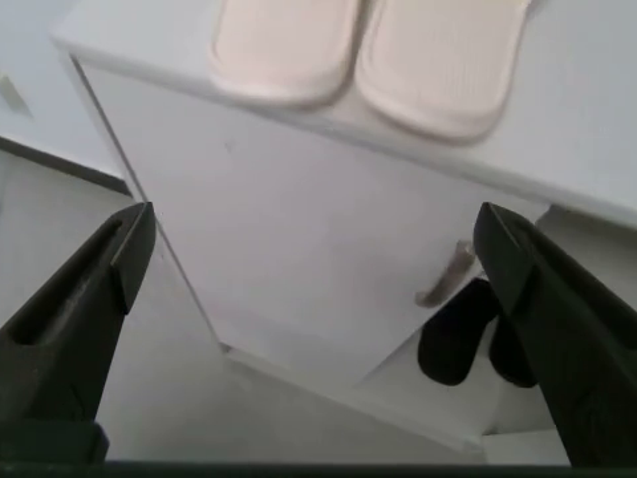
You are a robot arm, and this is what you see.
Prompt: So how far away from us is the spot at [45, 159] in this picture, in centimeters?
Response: 117.1 centimeters

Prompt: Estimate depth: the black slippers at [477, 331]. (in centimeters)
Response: 68.7 centimeters

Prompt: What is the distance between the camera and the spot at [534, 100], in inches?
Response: 10.1 inches

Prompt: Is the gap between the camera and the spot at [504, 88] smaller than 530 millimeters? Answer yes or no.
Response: Yes

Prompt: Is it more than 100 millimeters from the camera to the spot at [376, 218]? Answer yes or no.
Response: Yes

